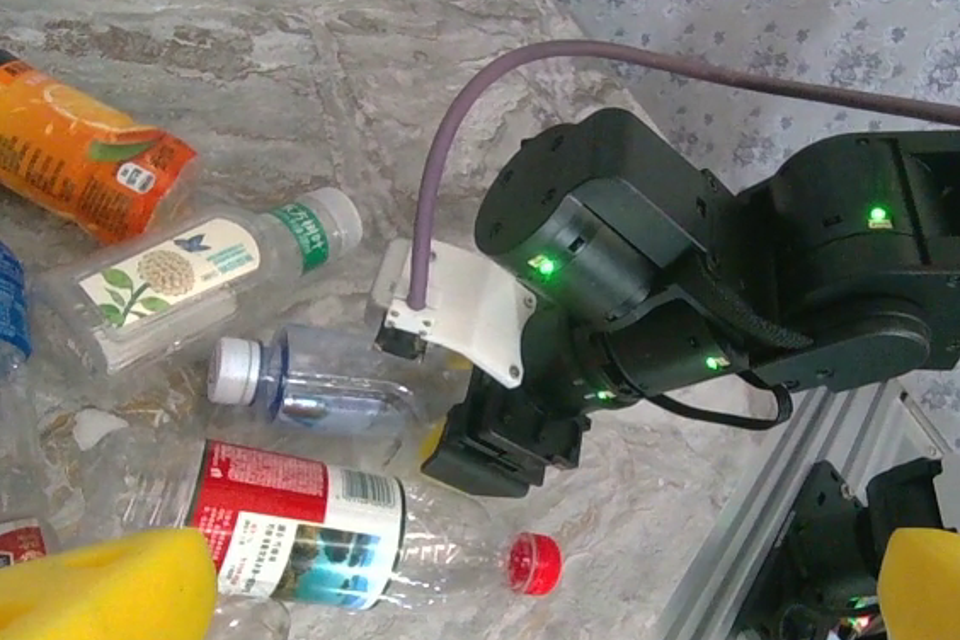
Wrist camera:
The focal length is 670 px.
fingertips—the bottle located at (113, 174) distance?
It's 308 mm.
